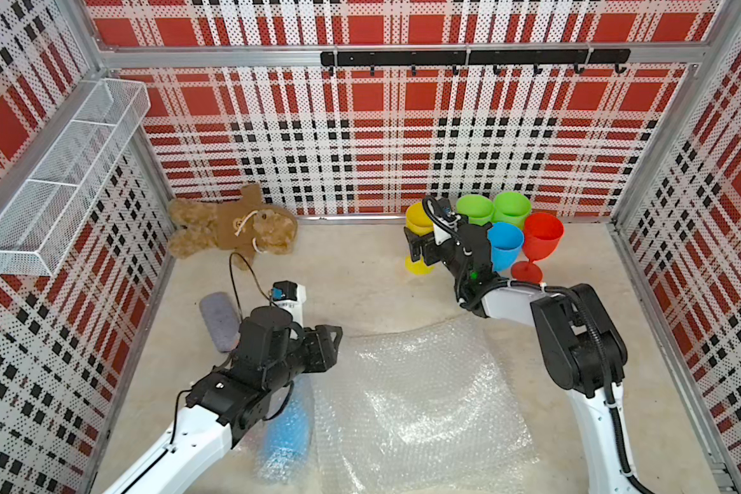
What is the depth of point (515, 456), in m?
0.816
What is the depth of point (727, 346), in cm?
89.9
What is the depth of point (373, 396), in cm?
87.4
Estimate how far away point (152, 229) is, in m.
1.165
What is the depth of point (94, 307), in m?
0.924
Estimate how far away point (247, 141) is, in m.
1.097
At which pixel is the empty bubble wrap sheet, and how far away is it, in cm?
(429, 409), 86.9 cm
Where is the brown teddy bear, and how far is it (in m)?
(245, 227), 1.114 m
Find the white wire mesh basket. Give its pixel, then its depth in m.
(24, 234), 0.697 m
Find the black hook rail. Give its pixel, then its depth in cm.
(496, 58), 90.0 cm
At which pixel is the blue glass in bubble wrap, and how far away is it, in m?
(285, 440), 0.787 m
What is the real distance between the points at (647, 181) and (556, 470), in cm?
72.0
